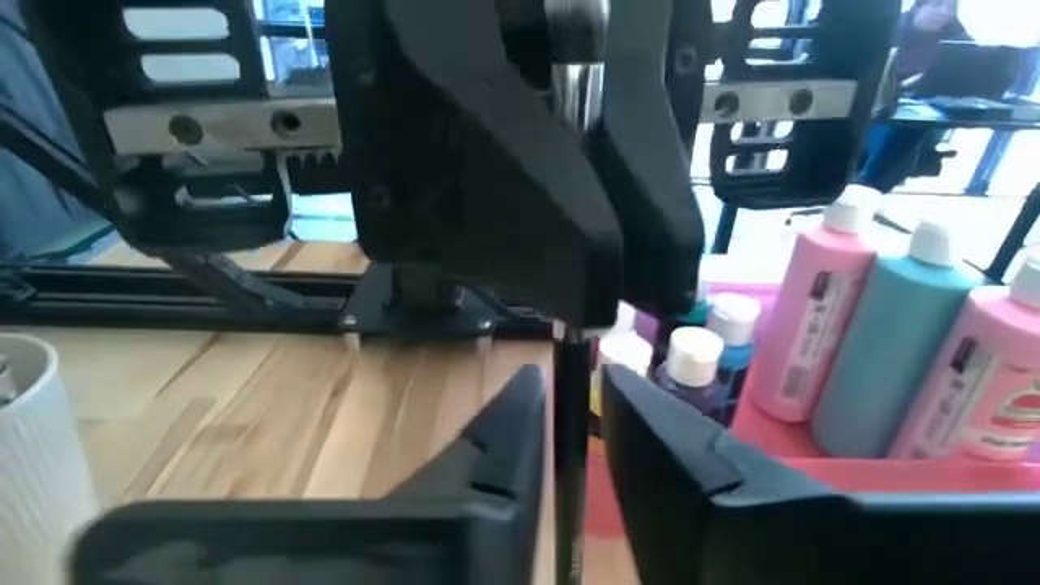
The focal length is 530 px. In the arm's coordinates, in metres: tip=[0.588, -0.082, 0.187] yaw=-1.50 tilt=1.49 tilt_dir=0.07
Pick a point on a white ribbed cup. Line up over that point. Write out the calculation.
White ribbed cup: pixel (49, 494)
Where the gripper would land: (581, 382)
Gap right in the picture ≈ -0.218 m
Gap up in the picture ≈ 0.078 m (as if seen from straight overhead; perspective puts the point's pixel below the landing spot)
Picture right, in the arm's axes = (cos(yaw), sin(yaw)) = (cos(-1.50), sin(-1.50)) = (0.071, -0.997)
Picture up, in the arm's axes = (-sin(yaw), cos(yaw)) = (0.997, 0.071)
Move = gap right * picture right + gap up * picture up = -0.218 * (0.071, -0.997) + 0.078 * (0.997, 0.071) = (0.062, 0.223) m
Target = tip + move = (0.588, -0.082) + (0.062, 0.223) = (0.650, 0.141) m
Distance to move = sqrt(0.062^2 + 0.223^2) = 0.231 m
Lined up to begin with (within 0.02 m)? 0.231 >= 0.02, so no
